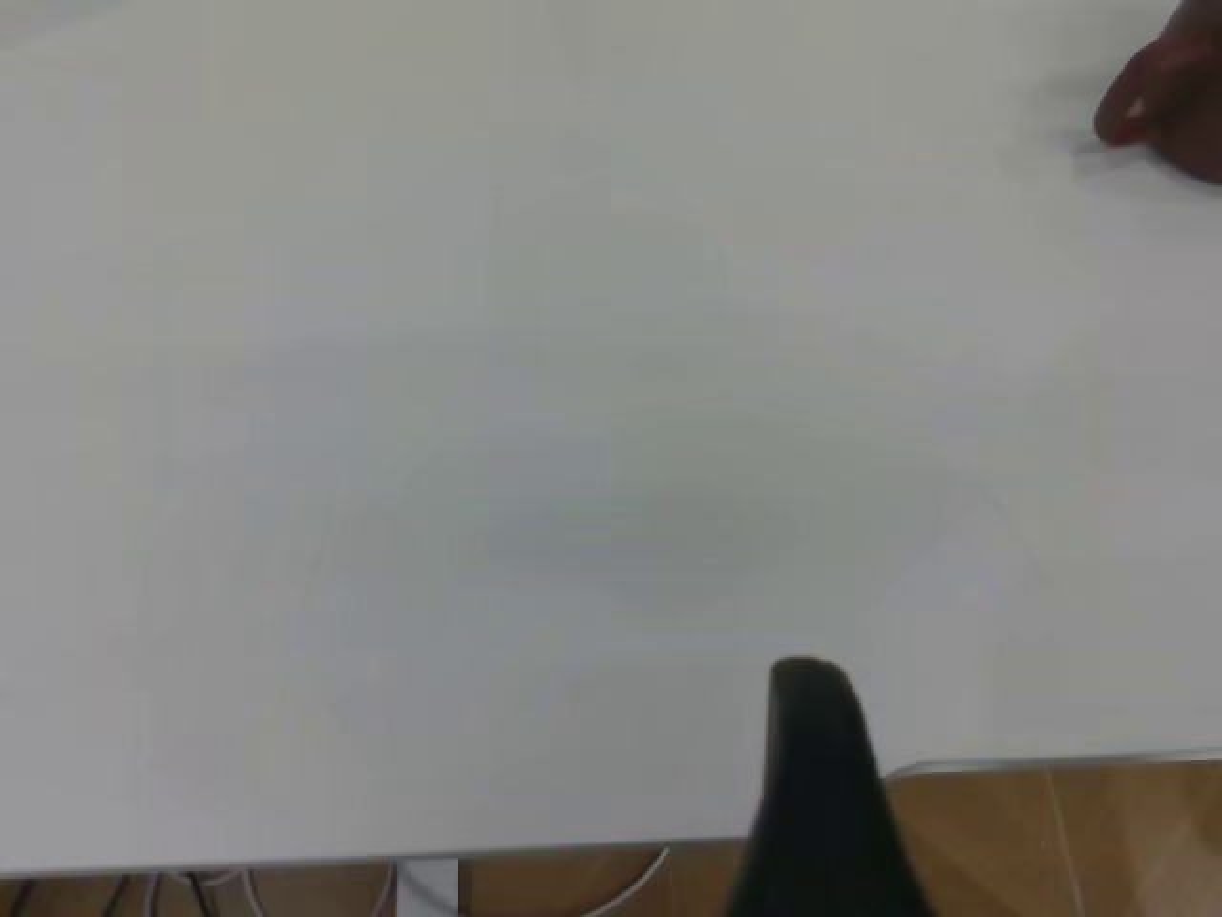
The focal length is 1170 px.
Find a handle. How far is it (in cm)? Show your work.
Position in the image: (1156, 71)
Edges: (1126, 63), (1167, 96)
Apparent size = √((1167 - 1126)² + (96 - 63)²) = 53 px
True size ≈ 2.4 cm
Distance = focal length × true size / apparent size = 1170 × 2.4 / 53 = 53.0 cm
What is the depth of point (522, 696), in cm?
45.0
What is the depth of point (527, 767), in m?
0.434
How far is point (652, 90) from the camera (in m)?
0.588
